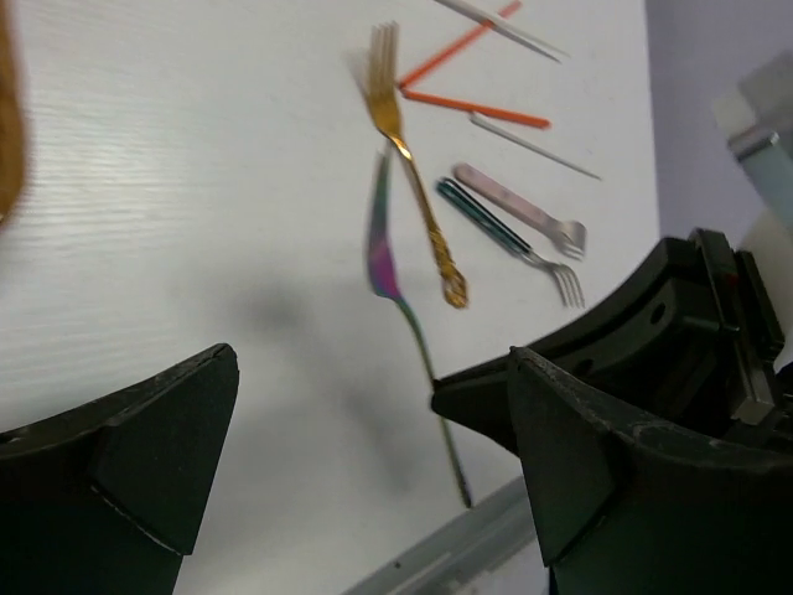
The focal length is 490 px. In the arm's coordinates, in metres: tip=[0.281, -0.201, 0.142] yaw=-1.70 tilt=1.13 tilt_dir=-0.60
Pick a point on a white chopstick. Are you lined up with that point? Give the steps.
White chopstick: at (533, 148)
Where the gripper would land, going straight down: (200, 344)
Error right in the picture ~ 0.300 m
Error up in the picture ~ 0.173 m
Picture right, in the arm's axes = (cos(yaw), sin(yaw)) = (cos(-1.70), sin(-1.70)) = (-0.129, -0.992)
Picture up, in the arm's axes = (-sin(yaw), cos(yaw)) = (0.992, -0.129)
Move = error right * picture right + error up * picture up = 0.300 * (-0.129, -0.992) + 0.173 * (0.992, -0.129) = (0.133, -0.320) m
Target = tip + move = (0.281, -0.201) + (0.133, -0.320) = (0.414, -0.521) m
Length of the move = sqrt(0.133**2 + (-0.320)**2) = 0.347 m
Lined up (within 0.02 m)? 0.347 >= 0.02, so no
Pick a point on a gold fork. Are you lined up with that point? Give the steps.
Gold fork: at (415, 186)
Where the gripper would land, going straight down: (200, 344)
Error right in the picture ~ 0.149 m
Error up in the picture ~ 0.108 m
Picture right, in the arm's axes = (cos(yaw), sin(yaw)) = (cos(-1.70), sin(-1.70)) = (-0.129, -0.992)
Picture up, in the arm's axes = (-sin(yaw), cos(yaw)) = (0.992, -0.129)
Move = error right * picture right + error up * picture up = 0.149 * (-0.129, -0.992) + 0.108 * (0.992, -0.129) = (0.088, -0.162) m
Target = tip + move = (0.281, -0.201) + (0.088, -0.162) = (0.369, -0.363) m
Length of the move = sqrt(0.088**2 + (-0.162)**2) = 0.184 m
Lined up (within 0.02 m)? 0.184 >= 0.02, so no
